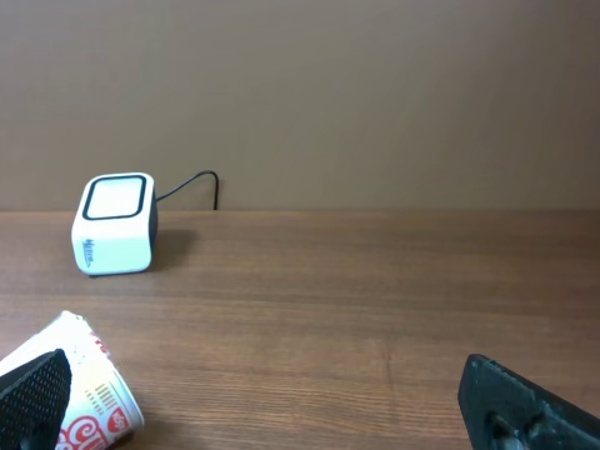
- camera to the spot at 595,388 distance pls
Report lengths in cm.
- 33.0 cm
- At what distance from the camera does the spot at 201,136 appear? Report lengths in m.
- 0.595 m
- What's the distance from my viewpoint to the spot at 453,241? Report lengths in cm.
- 54.7 cm
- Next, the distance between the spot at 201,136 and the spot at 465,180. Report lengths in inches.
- 15.6 in
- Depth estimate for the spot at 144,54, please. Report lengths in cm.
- 54.2 cm
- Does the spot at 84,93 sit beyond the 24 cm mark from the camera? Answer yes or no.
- yes
